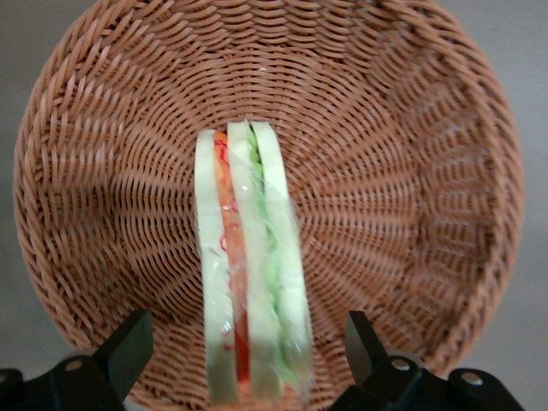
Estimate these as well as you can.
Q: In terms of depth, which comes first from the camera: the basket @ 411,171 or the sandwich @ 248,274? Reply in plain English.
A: Weighing the basket @ 411,171 against the sandwich @ 248,274 for camera distance, the nearer is the sandwich.
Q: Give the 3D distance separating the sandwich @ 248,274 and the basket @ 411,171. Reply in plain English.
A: The direct distance between the sandwich @ 248,274 and the basket @ 411,171 works out to 13.6 centimeters.
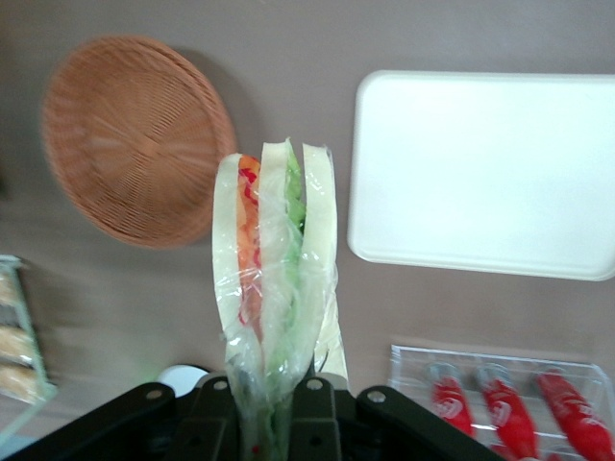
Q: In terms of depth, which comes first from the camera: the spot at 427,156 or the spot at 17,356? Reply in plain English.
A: Weighing the spot at 427,156 against the spot at 17,356 for camera distance, the nearer is the spot at 427,156.
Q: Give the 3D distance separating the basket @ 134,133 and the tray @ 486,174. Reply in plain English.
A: The direct distance between the basket @ 134,133 and the tray @ 486,174 works out to 51.5 centimeters.
